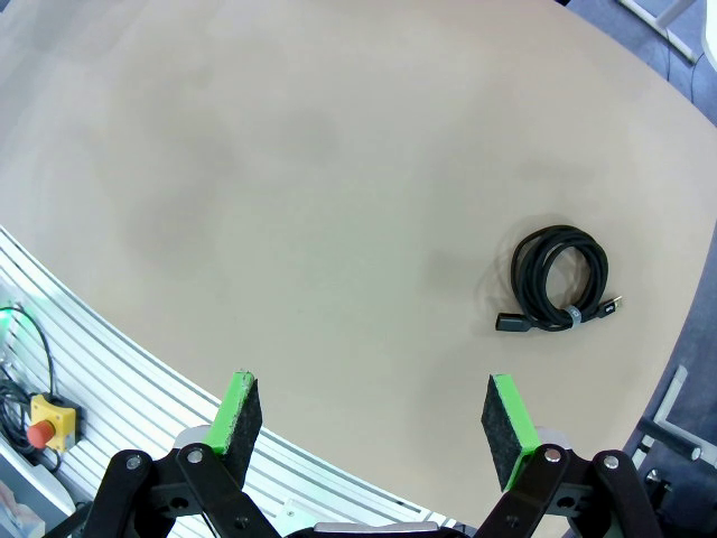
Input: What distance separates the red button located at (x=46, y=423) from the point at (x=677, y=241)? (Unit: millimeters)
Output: 919 mm
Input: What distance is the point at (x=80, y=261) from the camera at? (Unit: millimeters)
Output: 394 mm
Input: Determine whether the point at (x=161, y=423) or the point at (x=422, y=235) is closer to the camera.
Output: the point at (x=422, y=235)
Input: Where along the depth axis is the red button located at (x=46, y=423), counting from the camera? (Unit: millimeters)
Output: 474 mm
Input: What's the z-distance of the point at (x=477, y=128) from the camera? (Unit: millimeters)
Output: 382 mm
